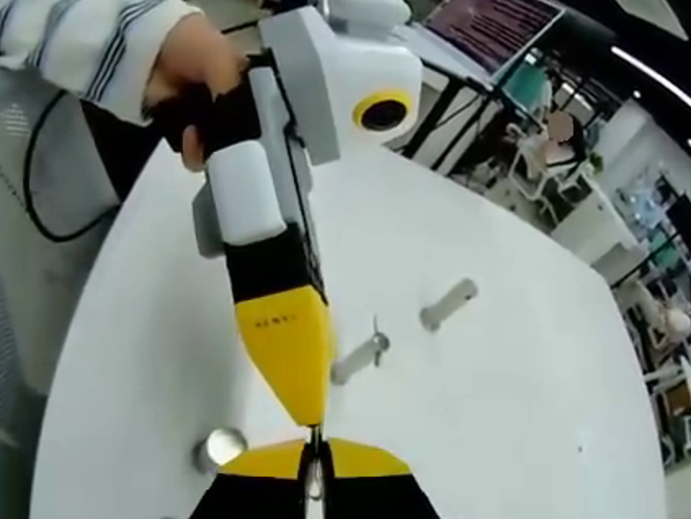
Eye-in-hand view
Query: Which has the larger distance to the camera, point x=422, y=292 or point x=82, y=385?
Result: point x=422, y=292
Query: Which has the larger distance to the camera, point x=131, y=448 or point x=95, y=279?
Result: point x=95, y=279
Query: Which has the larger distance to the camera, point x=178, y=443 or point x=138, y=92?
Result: point x=178, y=443
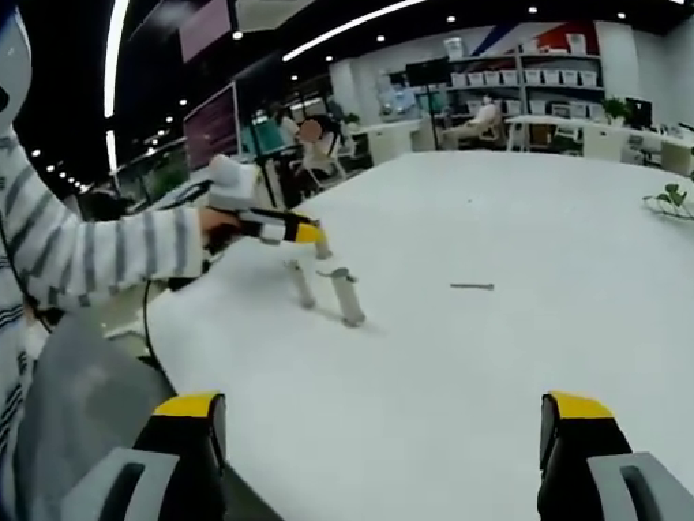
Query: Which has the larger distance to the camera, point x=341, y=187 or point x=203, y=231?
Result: point x=341, y=187
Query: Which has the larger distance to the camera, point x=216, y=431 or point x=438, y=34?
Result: point x=438, y=34
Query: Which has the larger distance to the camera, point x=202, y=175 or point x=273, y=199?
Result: point x=273, y=199
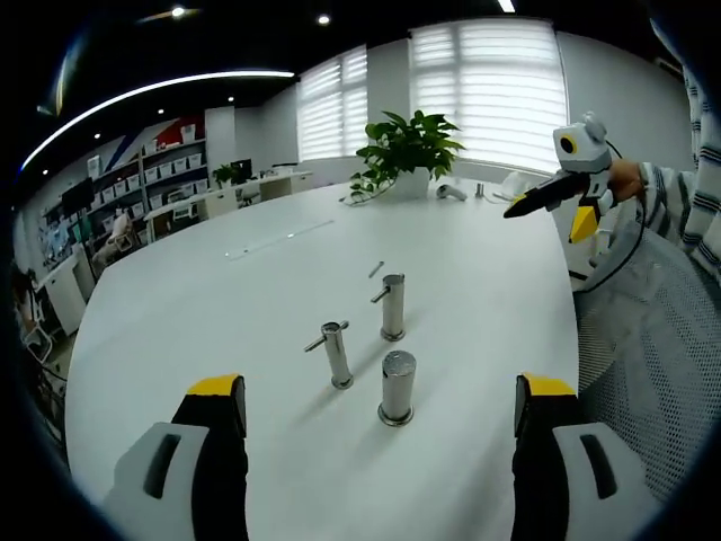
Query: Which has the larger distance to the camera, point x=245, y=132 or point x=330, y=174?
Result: point x=245, y=132
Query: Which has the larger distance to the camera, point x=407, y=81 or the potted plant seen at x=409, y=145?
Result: point x=407, y=81
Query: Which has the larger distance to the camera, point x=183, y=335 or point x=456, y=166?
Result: point x=456, y=166
